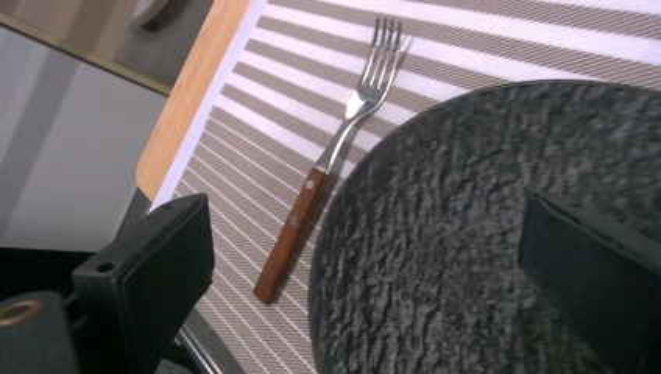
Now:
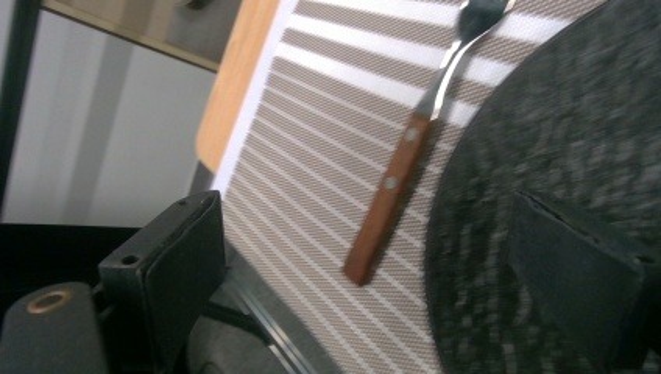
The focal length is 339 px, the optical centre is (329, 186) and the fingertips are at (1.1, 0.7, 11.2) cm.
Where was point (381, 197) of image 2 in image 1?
[286, 232]
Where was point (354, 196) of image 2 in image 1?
[268, 230]
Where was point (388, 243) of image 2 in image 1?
[293, 269]
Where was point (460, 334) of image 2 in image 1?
[333, 339]
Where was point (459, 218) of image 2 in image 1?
[336, 250]
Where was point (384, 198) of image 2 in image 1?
[288, 233]
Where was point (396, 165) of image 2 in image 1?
[298, 208]
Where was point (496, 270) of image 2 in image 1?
[359, 290]
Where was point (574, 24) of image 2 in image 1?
[419, 116]
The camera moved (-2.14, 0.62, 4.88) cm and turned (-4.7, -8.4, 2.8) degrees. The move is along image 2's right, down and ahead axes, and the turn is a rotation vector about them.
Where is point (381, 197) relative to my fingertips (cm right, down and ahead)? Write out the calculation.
In image 1: (286, 232)
Lens distortion: small
With the camera's turn undone = (286, 232) rotated by (4.7, 8.4, -2.8) degrees = (338, 204)
Parallax in x = 338 - 381 = -43 px
Pixels from centre = 338 - 329 = 9 px
Depth = (focal length * move right - pixels from centre * move ahead) / parallax = (339 * (-2.14) - 9 * 4.88) / (-43) = (-725.46 - 43.92) / (-43) = -769.38 / (-43) = 17.9 cm
Right of the camera = (x - centre x) * depth / focal length = (381 - 329) * 17.9 / 339 = 2.7 cm
Down from the camera = (y - centre y) * depth / focal length = (197 - 186) * 17.9 / 339 = 0.6 cm
From the fingertips = (right, down, depth) - fingertips = (2.7, 0.6, 17.9) - (1.1, 0.7, 11.2) = (1.6, -0.1, 6.7) cm
Would closing now pinch that exact spot? no
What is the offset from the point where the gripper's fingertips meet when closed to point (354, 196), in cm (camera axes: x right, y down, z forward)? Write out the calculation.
In image 1: (268, 230)
Lens distortion: small
With the camera's turn undone = (268, 230) rotated by (4.7, 8.4, -2.8) degrees = (320, 203)
Parallax in x = 320 - 354 = -34 px
Pixels from centre = 320 - 329 = -9 px
Depth = (focal length * move right - pixels from centre * move ahead) / parallax = (339 * (-2.14) - (-9) * 4.88) / (-34) = (-725.46 - (-43.92)) / (-34) = -681.54 / (-34) = 20.0 cm
Right of the camera = (x - centre x) * depth / focal length = (354 - 329) * 20.0 / 339 = 1.5 cm
Down from the camera = (y - centre y) * depth / focal length = (196 - 186) * 20.0 / 339 = 0.6 cm
From the fingertips = (right, down, depth) - fingertips = (1.5, 0.6, 20.0) - (1.1, 0.7, 11.2) = (0.4, -0.1, 8.8) cm
Would closing now pinch that exact spot? no
